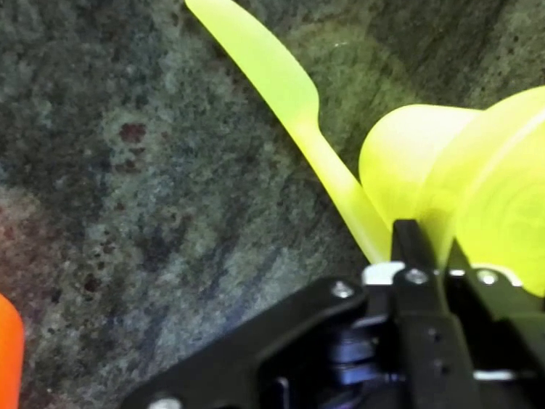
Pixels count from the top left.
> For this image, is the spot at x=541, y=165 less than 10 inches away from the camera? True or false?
True.
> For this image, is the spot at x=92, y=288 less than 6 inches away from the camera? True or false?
False.
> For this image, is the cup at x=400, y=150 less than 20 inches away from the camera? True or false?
True.
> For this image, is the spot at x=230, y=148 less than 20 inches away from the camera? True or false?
True.
